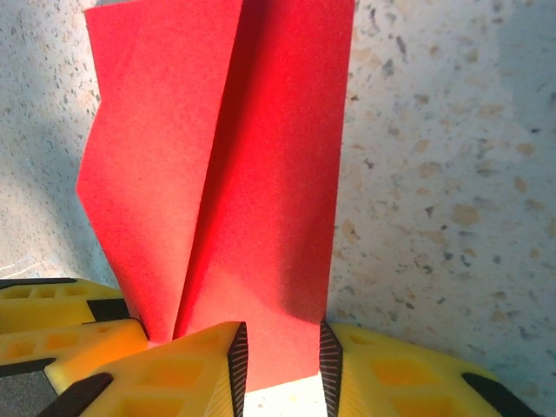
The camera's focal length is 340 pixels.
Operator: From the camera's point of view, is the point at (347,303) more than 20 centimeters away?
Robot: no
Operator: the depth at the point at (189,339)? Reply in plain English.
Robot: It's about 7.7 centimeters away.
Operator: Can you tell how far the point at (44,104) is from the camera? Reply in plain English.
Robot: Roughly 15.8 centimeters from the viewpoint.
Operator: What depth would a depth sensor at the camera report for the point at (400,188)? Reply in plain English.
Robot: Around 6.7 centimeters.
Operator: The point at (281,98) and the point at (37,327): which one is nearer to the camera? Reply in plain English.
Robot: It looks like the point at (281,98) is nearer.
